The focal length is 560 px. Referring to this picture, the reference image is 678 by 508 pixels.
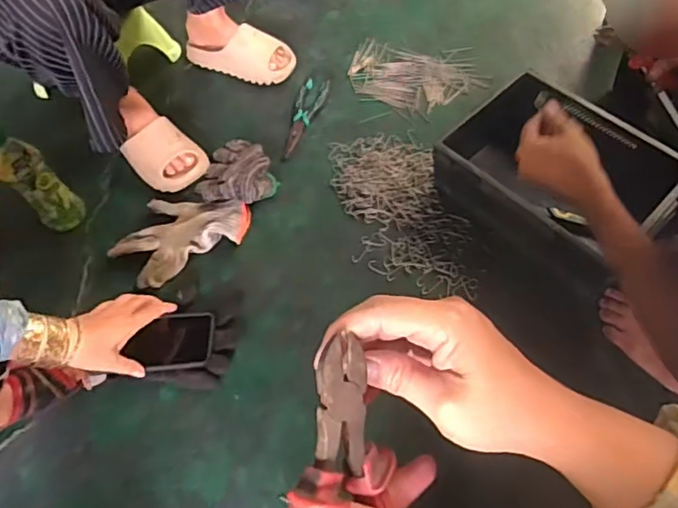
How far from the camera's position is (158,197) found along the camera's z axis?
3.343 ft

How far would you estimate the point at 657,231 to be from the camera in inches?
29.78

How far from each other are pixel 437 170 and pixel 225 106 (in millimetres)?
447

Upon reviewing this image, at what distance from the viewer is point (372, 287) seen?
890 millimetres

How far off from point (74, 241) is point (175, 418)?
0.38m

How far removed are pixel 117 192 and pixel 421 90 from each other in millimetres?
590

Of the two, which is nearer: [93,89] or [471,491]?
[471,491]

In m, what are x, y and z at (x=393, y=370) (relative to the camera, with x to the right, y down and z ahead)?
(0.029, 0.058, 0.291)

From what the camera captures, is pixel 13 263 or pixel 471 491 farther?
pixel 13 263

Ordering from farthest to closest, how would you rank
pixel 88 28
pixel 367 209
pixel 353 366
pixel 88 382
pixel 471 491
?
pixel 367 209 > pixel 88 382 > pixel 88 28 > pixel 471 491 > pixel 353 366

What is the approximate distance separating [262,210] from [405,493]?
2.453 feet

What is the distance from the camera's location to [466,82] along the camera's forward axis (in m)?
1.08

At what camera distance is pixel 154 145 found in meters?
1.01

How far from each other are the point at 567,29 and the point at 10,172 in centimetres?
110.5

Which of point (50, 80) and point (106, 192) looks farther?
point (106, 192)

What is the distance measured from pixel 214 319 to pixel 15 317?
266mm

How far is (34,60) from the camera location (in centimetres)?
74.2

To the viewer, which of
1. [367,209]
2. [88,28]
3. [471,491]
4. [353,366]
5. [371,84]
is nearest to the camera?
[353,366]

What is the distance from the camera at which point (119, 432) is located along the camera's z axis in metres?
0.81

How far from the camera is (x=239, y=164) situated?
99.8cm

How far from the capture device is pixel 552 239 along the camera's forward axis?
780mm

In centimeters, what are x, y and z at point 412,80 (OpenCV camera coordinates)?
(15.4, -36.2, 111.6)

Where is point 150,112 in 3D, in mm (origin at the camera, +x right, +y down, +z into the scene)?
(-328, -255, 1013)
